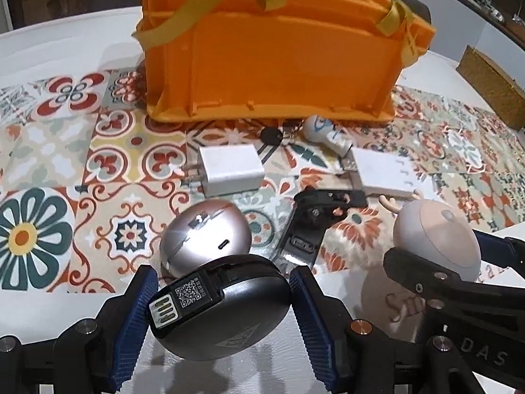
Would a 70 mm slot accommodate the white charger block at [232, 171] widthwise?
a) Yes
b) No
a
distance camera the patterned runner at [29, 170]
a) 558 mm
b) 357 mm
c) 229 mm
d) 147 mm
c
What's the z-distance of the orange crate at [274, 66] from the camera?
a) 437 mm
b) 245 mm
b
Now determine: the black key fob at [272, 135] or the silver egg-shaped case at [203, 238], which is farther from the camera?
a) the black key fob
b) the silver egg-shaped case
a
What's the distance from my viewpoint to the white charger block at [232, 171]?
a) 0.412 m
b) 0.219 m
b
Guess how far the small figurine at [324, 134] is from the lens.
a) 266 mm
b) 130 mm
a
